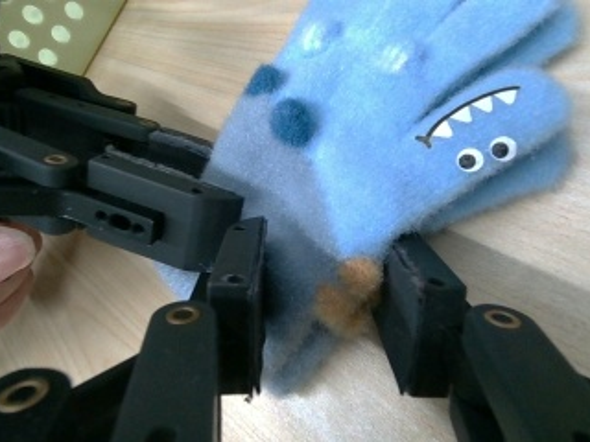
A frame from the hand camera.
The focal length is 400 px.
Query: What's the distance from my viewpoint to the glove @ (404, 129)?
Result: around 107mm
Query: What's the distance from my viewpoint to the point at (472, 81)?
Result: around 104mm
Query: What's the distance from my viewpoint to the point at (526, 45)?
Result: around 104mm
